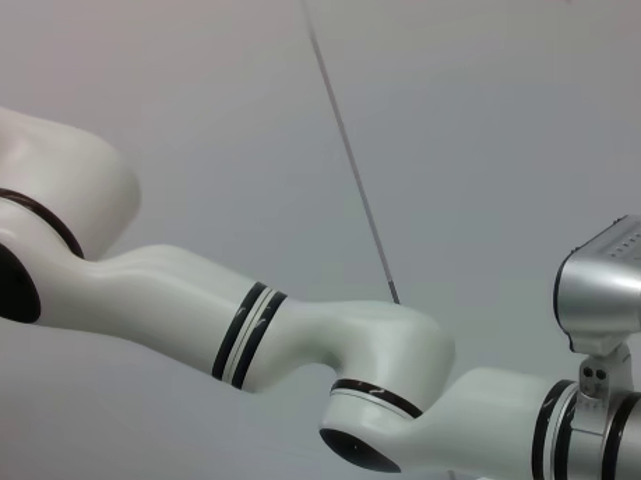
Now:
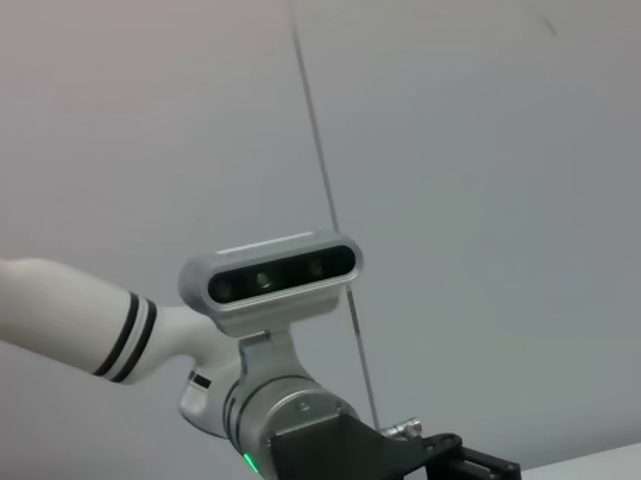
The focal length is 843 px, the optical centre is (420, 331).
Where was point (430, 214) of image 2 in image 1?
[463, 195]
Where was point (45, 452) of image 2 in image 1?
[113, 469]
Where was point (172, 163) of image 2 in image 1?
[206, 174]
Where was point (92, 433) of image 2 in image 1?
[157, 445]
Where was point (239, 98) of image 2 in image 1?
[264, 102]
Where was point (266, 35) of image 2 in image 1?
[283, 37]
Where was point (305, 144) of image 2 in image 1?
[332, 140]
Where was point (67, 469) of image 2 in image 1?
out of view
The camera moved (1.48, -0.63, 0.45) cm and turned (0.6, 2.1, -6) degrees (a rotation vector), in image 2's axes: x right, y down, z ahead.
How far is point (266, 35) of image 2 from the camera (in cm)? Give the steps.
Match in image 1: (283, 37)
Lens distortion: small
Without the rotation = (283, 37) rotated by (-0.6, -2.1, 6) degrees = (283, 31)
Parallax in x = 283 − 266 = 17 px
Pixels from centre = 283 − 420 = -137 px
Depth = (focal length × move right − pixels from centre × move ahead) ÷ parallax = (843 × 1.48 − (-137) × 0.45) ÷ 17 = (1247.64 − (-61.65)) ÷ 17 = 1309.29 ÷ 17 = 77.0 cm
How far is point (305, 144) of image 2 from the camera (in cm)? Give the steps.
Match in image 1: (332, 140)
Lens distortion: small
Without the rotation = (332, 140) rotated by (-0.6, -2.1, 6) degrees = (321, 139)
Parallax in x = 321 − 305 = 16 px
Pixels from centre = 321 − 420 = -99 px
Depth = (focal length × move right − pixels from centre × move ahead) ÷ parallax = (843 × 1.48 − (-99) × 0.45) ÷ 16 = (1247.64 − (-44.55)) ÷ 16 = 1292.19 ÷ 16 = 80.8 cm
